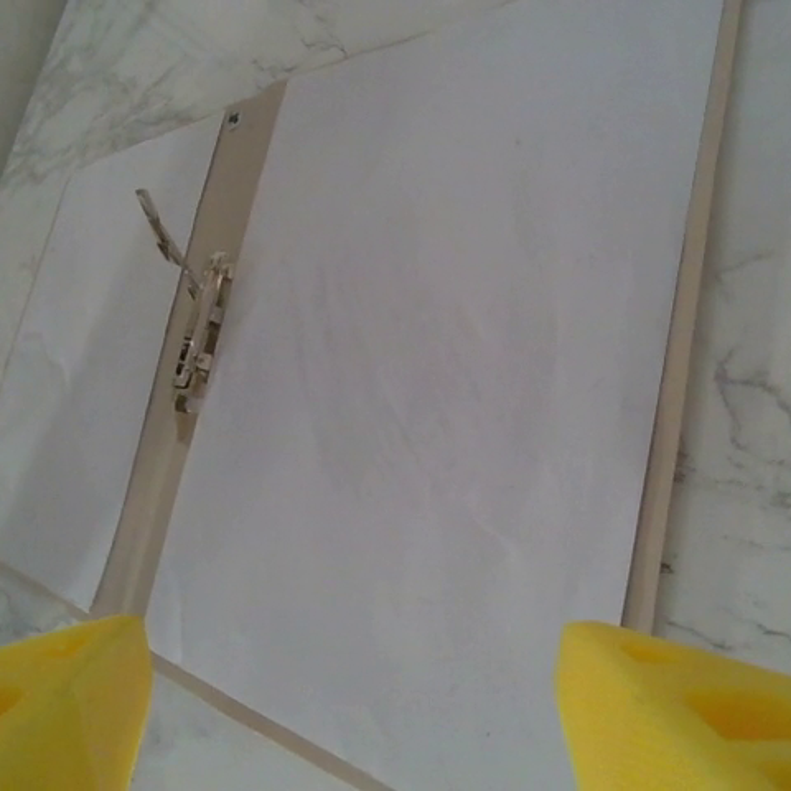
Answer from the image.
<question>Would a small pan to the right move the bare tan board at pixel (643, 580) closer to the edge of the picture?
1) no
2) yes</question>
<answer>1</answer>
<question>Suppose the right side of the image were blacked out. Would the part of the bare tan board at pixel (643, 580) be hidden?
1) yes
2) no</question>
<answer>1</answer>
